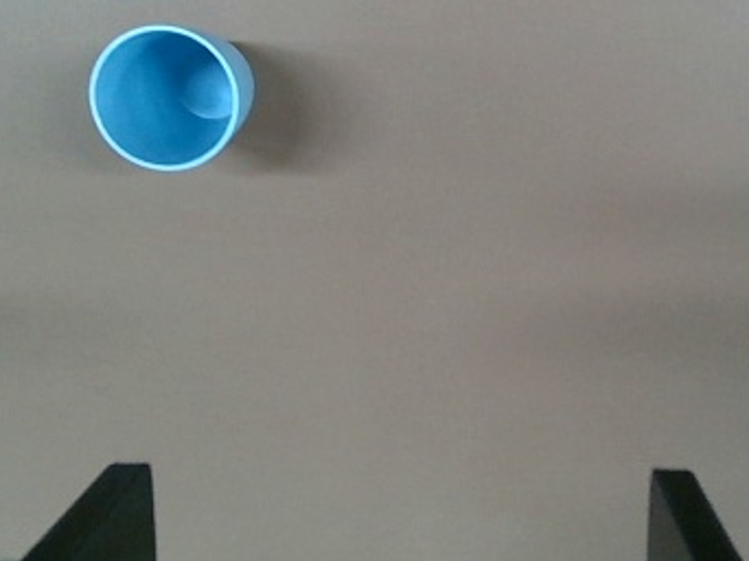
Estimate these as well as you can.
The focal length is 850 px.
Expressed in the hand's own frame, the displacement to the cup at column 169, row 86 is 17cm to the left, 7cm up and 38cm forward.
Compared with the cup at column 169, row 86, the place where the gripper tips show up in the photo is lower.
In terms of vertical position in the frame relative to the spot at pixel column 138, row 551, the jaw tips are further up.
